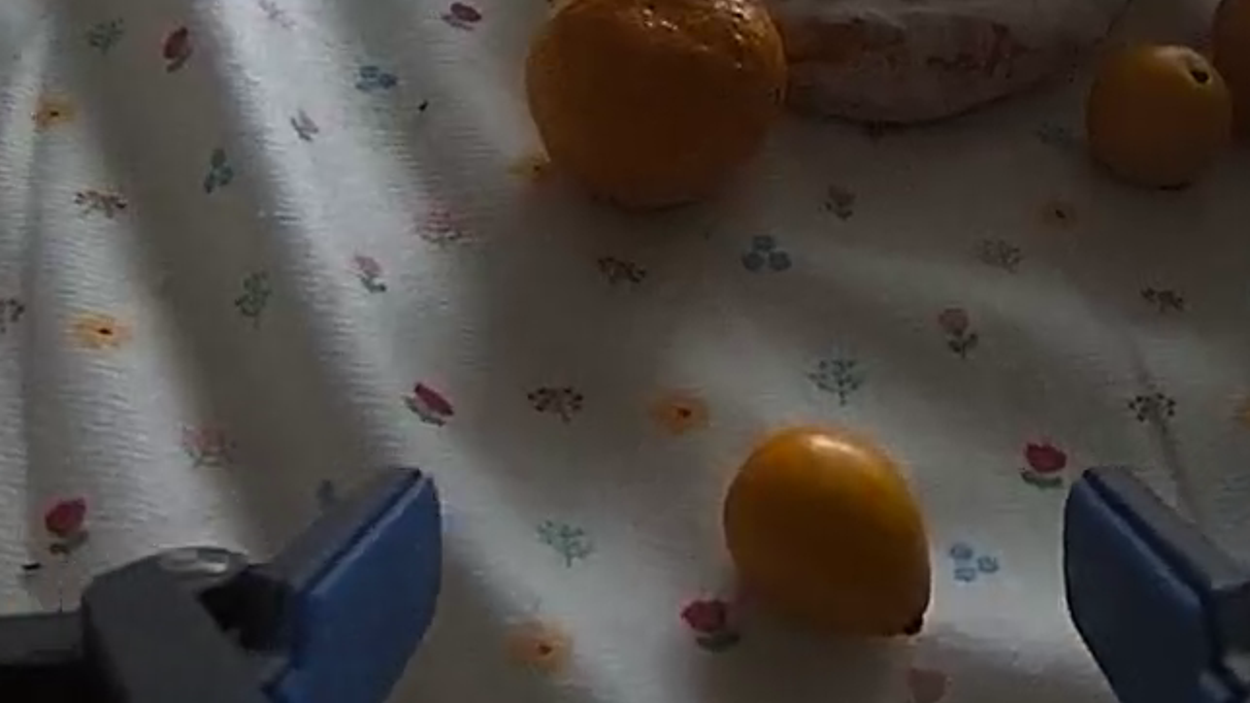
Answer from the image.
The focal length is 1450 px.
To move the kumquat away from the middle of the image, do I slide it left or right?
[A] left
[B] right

B

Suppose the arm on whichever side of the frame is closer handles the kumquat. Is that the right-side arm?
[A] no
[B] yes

B

